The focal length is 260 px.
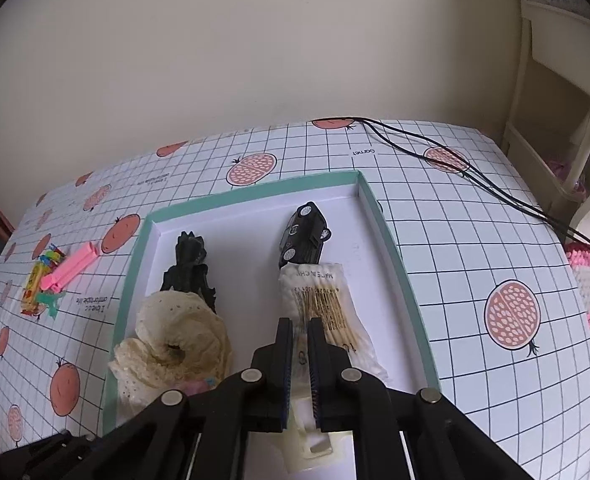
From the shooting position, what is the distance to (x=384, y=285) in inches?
7.58

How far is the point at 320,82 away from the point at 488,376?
447 millimetres

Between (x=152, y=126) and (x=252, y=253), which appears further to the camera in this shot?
(x=152, y=126)

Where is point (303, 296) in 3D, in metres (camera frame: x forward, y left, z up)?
(0.145, -0.005, -0.032)

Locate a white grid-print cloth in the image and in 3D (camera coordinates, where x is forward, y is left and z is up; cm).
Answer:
(480, 230), at (21.4, -18.8, 1.3)

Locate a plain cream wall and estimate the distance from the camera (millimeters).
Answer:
(249, 45), 329 millimeters

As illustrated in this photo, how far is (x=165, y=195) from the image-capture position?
326 millimetres

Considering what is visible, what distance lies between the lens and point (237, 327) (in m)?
0.188

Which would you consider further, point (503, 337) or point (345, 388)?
point (503, 337)

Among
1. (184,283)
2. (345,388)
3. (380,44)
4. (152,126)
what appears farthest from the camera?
(152,126)

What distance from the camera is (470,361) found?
14.3 centimetres

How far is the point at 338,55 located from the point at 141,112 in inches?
14.98

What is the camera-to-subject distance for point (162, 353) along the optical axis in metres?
0.150

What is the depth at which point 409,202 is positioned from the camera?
24.9 cm

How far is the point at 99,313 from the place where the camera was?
0.216 metres

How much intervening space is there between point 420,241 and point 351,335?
0.123 meters

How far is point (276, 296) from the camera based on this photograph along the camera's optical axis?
0.200 metres

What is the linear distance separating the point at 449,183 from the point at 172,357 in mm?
326

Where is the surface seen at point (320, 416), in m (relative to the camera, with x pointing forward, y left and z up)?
(0.064, -0.008, -0.052)
